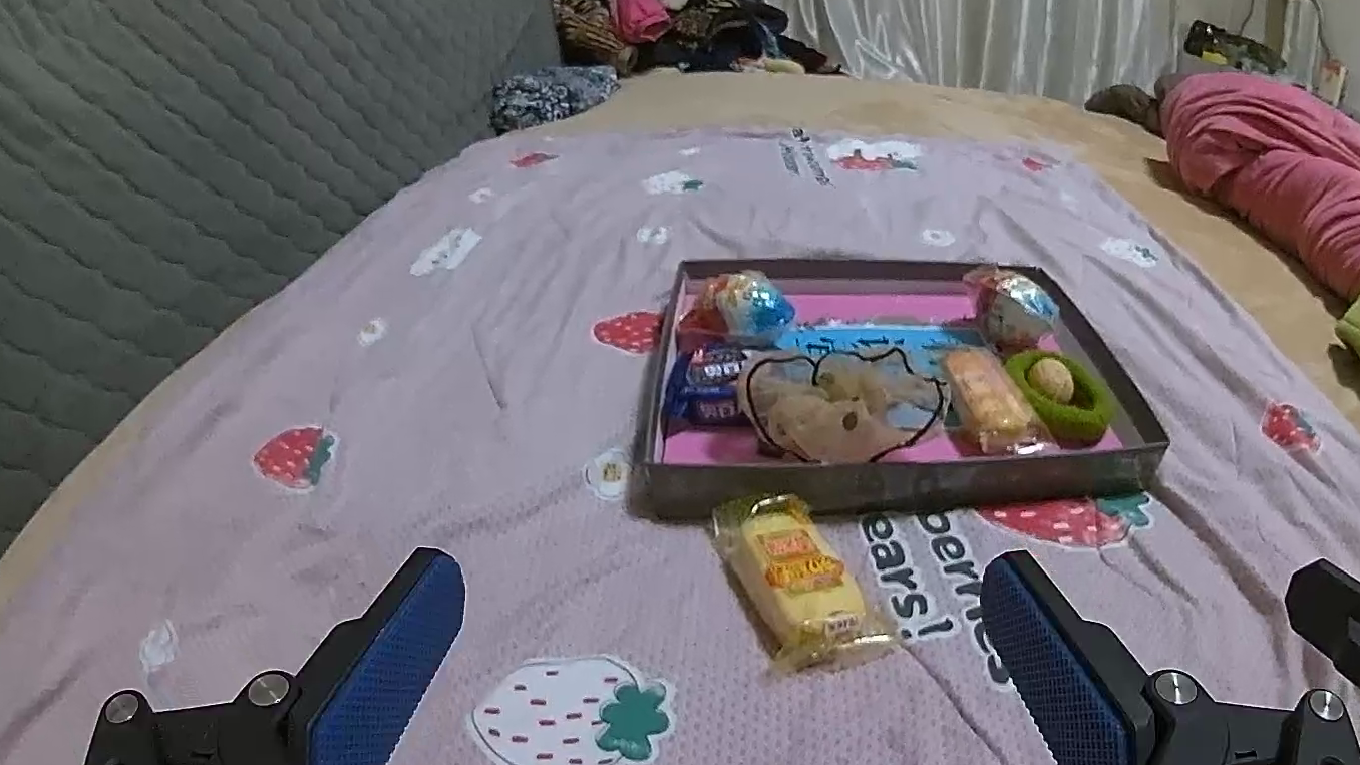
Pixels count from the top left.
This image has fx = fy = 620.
[request] Is the yellow snack pack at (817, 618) less than 95 mm wide from edge to edge?
[reply] Yes.
[request] To put the tray at (678, 482) at the yellow snack pack, which way in the frame must it move? Answer with up or down.
[reply] down
